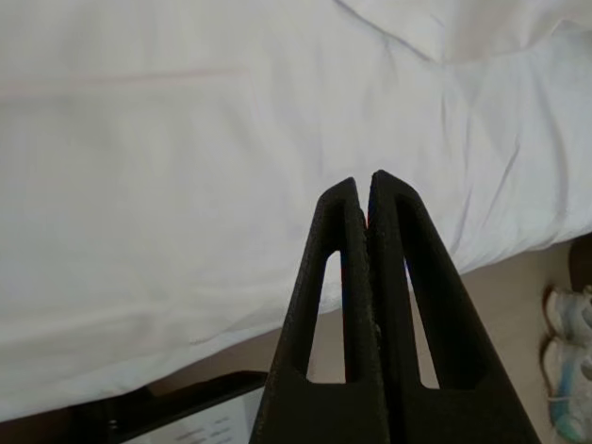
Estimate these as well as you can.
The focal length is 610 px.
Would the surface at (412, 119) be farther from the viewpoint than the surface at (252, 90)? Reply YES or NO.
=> YES
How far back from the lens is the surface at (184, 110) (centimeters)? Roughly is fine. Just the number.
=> 20
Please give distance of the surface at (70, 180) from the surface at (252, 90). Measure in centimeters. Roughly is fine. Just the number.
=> 7
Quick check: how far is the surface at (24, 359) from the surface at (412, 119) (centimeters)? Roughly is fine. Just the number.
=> 18
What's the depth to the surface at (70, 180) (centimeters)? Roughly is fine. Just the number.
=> 18
